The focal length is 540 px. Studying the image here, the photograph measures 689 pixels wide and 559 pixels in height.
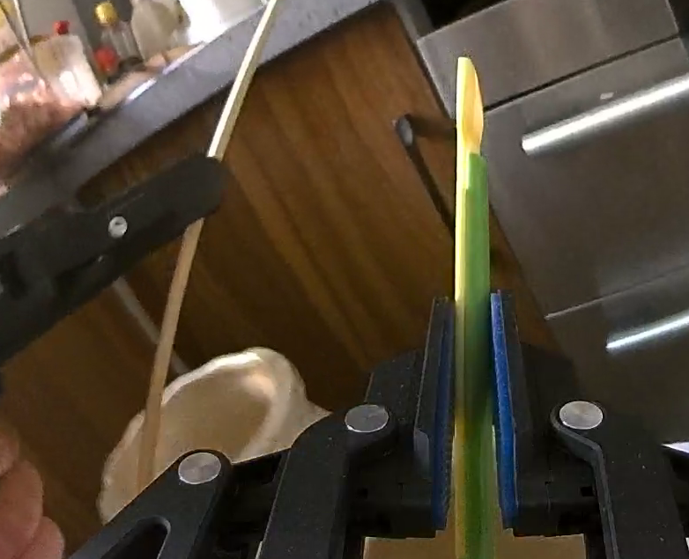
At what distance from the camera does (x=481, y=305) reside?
12.0cm

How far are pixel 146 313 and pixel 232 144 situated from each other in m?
0.300

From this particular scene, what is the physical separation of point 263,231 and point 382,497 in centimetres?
49.5

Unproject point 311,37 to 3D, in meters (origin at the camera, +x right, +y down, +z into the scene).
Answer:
(-0.033, -0.191, 0.406)

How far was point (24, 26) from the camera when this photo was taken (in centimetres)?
48.6

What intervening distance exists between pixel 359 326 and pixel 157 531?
0.517 meters

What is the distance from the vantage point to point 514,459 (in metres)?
0.076

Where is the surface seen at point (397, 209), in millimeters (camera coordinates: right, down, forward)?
(48, -64, 490)

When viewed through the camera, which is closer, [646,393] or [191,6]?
[191,6]

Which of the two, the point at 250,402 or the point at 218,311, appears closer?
the point at 250,402

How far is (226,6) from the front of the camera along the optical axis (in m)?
0.446

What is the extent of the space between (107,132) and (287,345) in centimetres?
31.1

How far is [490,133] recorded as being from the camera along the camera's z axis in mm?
426

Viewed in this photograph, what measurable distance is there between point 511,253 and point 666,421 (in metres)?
0.295

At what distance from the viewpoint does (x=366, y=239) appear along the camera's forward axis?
51.9cm

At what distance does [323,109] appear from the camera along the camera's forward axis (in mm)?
461

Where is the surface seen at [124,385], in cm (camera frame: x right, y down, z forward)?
(-28.5, 14.2, 64.9)

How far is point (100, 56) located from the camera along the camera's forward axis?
89.5 centimetres

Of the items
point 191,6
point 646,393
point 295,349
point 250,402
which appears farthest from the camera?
point 295,349

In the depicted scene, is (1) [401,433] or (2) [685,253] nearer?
(1) [401,433]

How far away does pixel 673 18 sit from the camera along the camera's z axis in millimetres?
325

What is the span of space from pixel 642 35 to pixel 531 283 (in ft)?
0.819

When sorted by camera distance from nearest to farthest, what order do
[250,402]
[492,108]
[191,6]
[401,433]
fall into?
[401,433] < [250,402] < [492,108] < [191,6]
